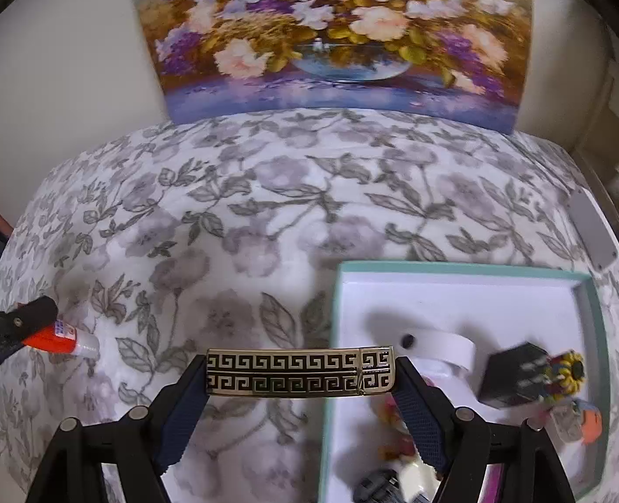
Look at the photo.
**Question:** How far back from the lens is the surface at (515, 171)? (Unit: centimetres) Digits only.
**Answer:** 29.1

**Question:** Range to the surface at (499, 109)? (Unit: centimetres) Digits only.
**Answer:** 31.2

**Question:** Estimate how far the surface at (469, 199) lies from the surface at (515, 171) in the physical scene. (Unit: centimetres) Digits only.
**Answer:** 13.2

